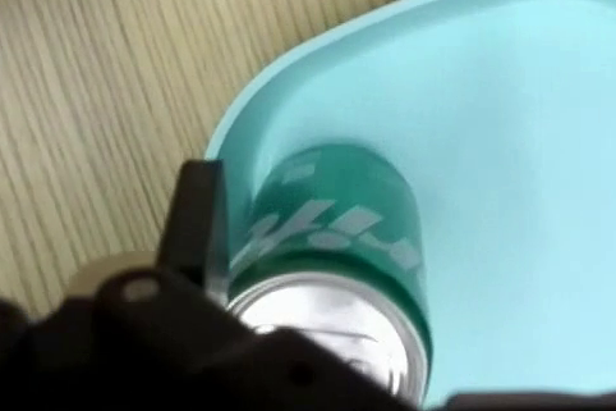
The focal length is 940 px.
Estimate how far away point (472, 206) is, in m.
0.323
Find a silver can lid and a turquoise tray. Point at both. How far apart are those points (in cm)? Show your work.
Silver can lid: at (330, 306), depth ~ 21.3 cm
Turquoise tray: at (552, 86), depth ~ 31.3 cm
Difference in the image plane ~ 9.3 cm
Depth difference = 31.3 - 21.3 = 10.0 cm
Straight-line distance = sqrt(difference in the image plane**2 + depth difference**2) = sqrt(9.3**2 + 10.0**2) = 13.7 cm
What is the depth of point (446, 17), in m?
0.307
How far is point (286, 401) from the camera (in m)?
0.089
